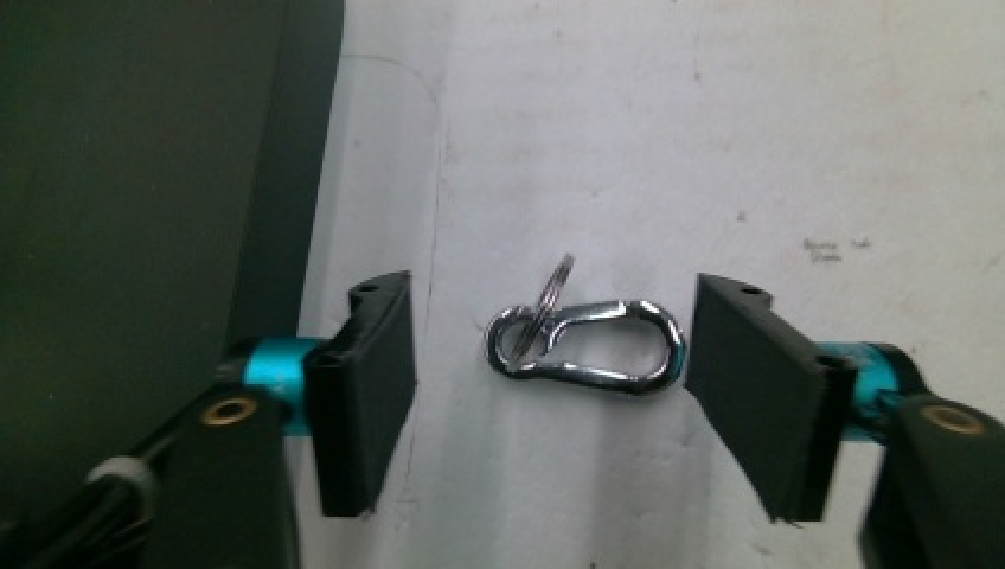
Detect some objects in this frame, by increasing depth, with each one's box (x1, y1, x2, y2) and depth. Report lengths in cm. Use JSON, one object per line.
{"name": "silver metal carabiner", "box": [486, 256, 685, 396], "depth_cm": 12.6}
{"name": "metal key ring", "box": [507, 254, 574, 372], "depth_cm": 12.8}
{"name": "black box", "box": [0, 0, 344, 512], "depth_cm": 15.3}

